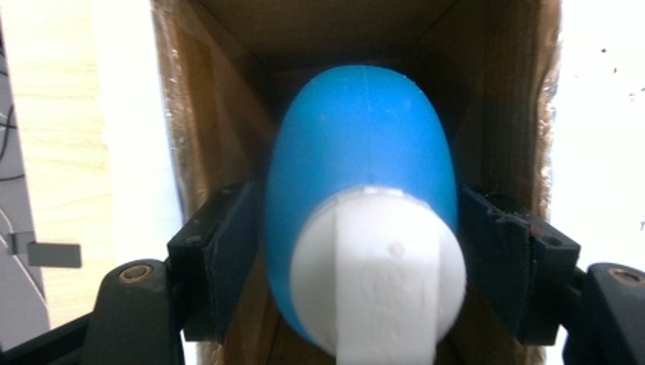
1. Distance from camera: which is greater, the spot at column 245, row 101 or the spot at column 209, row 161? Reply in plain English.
The spot at column 245, row 101.
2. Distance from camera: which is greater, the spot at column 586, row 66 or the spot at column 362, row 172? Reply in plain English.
The spot at column 586, row 66.
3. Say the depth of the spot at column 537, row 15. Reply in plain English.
Around 8.4 cm.
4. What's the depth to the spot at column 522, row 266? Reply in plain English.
Approximately 6.8 cm.
